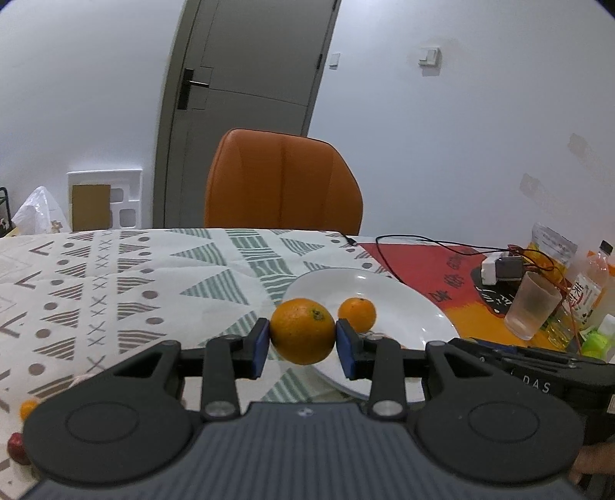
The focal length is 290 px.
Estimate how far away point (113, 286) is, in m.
0.28
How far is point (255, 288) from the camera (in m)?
0.35
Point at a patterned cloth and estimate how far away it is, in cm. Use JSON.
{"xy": [84, 301], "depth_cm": 24.3}
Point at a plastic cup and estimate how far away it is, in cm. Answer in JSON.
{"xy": [537, 297], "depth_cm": 35.0}
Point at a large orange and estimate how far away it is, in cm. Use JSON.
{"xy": [302, 329], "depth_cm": 13.2}
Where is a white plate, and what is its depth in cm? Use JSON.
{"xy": [408, 318], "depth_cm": 33.8}
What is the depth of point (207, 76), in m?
1.25
